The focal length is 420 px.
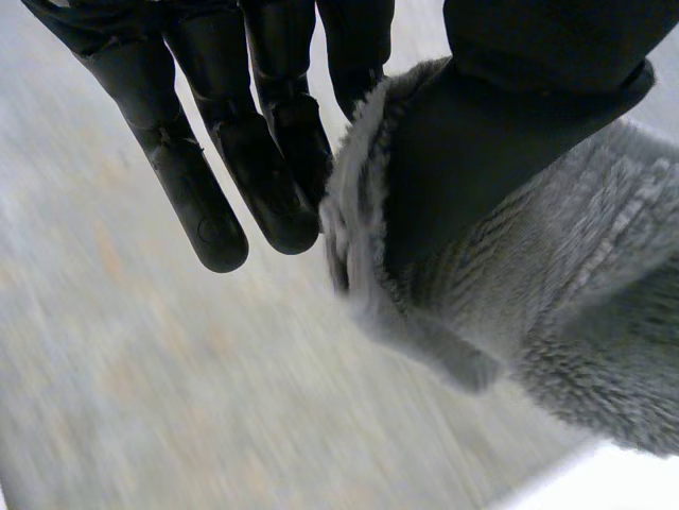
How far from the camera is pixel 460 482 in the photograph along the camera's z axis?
610 millimetres

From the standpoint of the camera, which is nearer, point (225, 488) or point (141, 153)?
point (225, 488)

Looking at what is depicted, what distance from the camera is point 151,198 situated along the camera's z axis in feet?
2.180

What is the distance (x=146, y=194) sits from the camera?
2.183 feet

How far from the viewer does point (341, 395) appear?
24.52 inches

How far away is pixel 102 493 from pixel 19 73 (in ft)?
2.219

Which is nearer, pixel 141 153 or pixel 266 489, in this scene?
pixel 266 489

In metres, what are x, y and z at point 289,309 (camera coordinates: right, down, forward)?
(-0.080, 0.079, 0.646)

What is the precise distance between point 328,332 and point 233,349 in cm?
14.4

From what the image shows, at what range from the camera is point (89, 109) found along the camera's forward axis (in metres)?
0.690

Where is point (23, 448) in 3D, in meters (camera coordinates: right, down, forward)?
(-0.431, 0.259, 0.563)

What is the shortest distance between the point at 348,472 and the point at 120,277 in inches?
17.56

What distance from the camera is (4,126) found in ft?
2.193

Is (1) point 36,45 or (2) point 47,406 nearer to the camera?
(2) point 47,406

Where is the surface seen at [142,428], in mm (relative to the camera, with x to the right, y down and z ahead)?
(-279, 240, 584)

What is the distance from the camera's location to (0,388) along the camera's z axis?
1.895ft

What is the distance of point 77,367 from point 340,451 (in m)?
0.397

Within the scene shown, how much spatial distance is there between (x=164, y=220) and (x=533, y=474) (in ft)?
2.261

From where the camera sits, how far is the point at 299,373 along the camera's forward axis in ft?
2.049

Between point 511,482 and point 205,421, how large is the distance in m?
0.463

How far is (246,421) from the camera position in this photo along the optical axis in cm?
60.0
